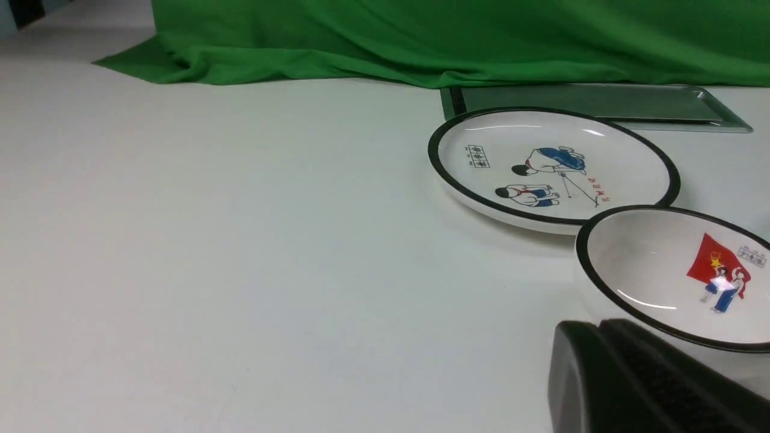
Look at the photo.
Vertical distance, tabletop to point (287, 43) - 3.4 cm.
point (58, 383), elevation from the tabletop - 0.0 cm.
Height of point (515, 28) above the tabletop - 5.8 cm.
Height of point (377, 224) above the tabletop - 0.0 cm.
